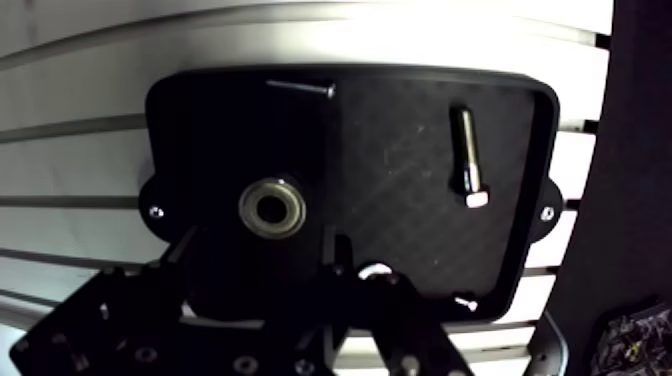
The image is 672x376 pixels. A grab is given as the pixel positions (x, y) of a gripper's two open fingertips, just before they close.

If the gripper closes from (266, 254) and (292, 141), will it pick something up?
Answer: Yes

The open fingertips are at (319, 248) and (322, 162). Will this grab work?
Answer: No

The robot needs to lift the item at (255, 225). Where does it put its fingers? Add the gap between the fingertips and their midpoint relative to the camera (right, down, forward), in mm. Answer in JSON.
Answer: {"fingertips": [[226, 183], [324, 221]], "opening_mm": 56, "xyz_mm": [-30, 2, 200]}

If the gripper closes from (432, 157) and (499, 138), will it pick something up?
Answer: Yes

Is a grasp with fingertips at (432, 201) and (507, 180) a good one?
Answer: Yes

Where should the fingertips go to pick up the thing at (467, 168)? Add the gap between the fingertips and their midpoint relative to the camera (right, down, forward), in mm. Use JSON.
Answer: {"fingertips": [[437, 154], [496, 148]], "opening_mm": 31, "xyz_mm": [67, -23, 181]}

